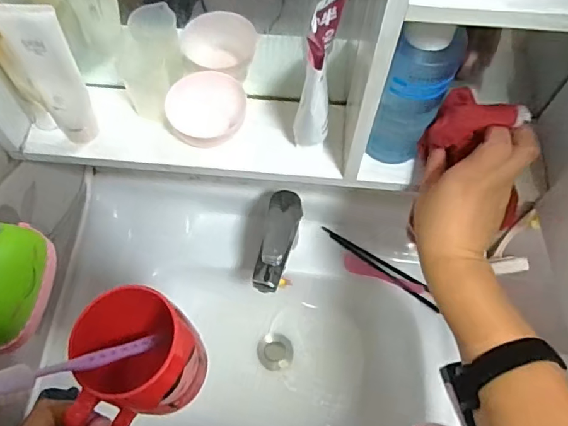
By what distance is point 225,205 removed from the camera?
79.9cm

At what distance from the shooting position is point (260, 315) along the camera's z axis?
0.820m

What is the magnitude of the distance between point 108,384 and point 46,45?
29.7 centimetres

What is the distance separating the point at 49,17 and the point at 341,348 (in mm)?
621

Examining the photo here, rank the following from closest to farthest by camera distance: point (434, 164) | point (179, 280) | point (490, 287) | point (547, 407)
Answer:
point (547, 407), point (490, 287), point (434, 164), point (179, 280)

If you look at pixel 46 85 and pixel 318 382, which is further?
pixel 318 382

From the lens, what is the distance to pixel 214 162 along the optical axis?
1.731ft

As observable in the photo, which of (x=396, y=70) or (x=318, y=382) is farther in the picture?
(x=318, y=382)

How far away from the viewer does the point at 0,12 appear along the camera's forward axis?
0.408 meters

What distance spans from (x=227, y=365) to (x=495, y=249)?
50.1 centimetres

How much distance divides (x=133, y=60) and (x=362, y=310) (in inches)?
19.81

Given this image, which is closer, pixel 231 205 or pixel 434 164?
pixel 434 164

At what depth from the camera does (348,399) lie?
2.594 ft

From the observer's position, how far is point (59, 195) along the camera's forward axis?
0.651 meters

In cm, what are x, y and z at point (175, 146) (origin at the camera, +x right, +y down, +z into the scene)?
(-11.6, -7.1, 52.6)

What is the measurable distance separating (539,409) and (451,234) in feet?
0.509

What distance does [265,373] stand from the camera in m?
0.817

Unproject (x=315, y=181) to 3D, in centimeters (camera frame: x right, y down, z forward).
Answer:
(3.4, -3.4, 54.2)

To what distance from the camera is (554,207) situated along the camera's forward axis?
0.506 meters

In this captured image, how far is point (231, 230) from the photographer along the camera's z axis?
0.808 m

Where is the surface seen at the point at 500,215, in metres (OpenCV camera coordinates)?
(0.203, 0.002, 0.474)

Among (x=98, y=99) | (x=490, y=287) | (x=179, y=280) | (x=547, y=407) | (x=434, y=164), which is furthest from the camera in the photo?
(x=179, y=280)

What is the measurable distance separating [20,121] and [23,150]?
0.105 feet
